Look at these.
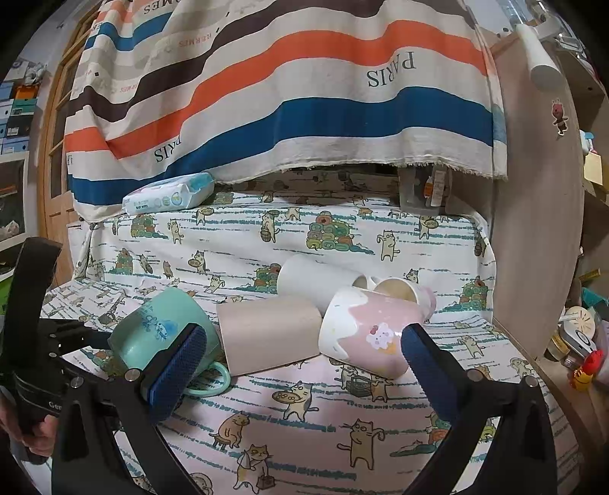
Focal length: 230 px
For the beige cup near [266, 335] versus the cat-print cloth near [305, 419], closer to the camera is the cat-print cloth.
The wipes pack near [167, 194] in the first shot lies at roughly 0.391 m from the camera.
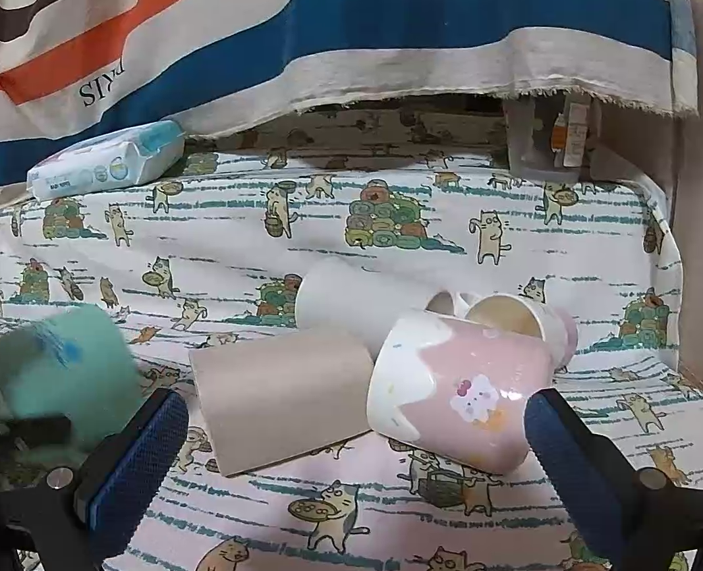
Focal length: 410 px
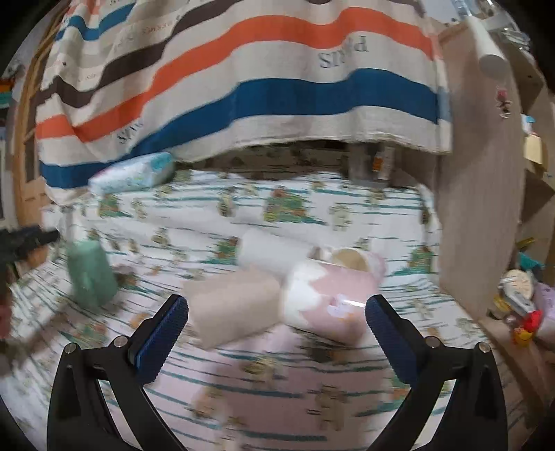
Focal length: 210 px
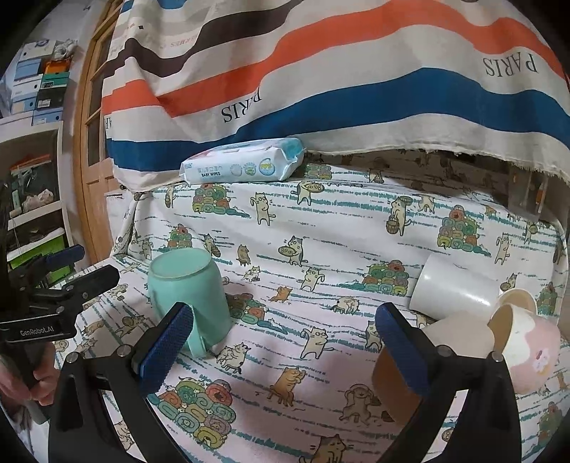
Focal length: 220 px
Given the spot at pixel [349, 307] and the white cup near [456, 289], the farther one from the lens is the spot at pixel [349, 307].
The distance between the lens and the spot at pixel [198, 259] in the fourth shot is 0.216 m.
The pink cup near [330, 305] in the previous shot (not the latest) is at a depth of 0.192 m.
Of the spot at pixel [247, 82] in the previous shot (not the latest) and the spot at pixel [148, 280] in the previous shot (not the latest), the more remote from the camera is the spot at pixel [148, 280] in the previous shot (not the latest).
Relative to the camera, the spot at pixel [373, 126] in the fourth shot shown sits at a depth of 0.277 m.
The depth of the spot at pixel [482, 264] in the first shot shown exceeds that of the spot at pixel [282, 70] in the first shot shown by 0.051 m.
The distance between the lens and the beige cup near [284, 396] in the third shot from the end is 0.215 m.
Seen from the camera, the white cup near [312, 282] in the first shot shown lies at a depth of 0.315 m.
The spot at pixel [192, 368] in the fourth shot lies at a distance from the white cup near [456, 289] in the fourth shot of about 0.299 m.
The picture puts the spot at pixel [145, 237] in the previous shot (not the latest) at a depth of 0.393 m.
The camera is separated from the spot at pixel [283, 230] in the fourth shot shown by 0.333 m.
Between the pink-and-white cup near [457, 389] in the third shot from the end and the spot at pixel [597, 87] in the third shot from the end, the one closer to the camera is the pink-and-white cup near [457, 389] in the third shot from the end.
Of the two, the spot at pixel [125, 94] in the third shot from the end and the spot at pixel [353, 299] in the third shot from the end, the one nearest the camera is the spot at pixel [353, 299] in the third shot from the end.
